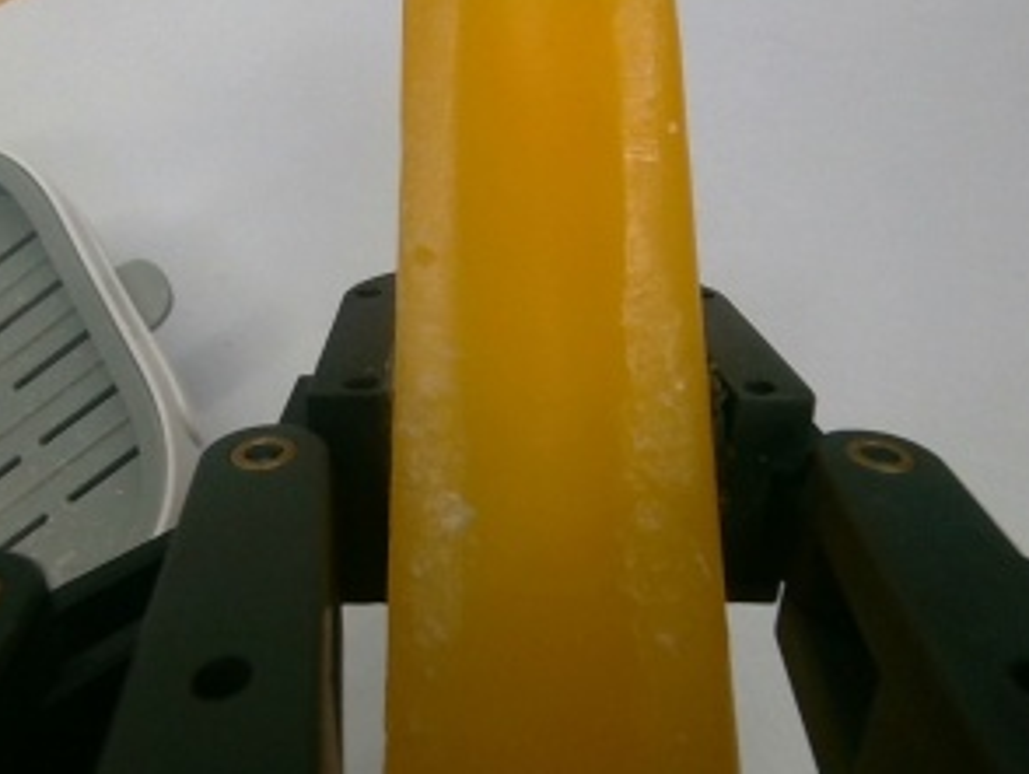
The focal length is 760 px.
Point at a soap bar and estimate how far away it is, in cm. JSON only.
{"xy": [558, 674], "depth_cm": 6.9}
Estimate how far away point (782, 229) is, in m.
0.244
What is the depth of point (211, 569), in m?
0.061
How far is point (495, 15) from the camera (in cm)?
8.9
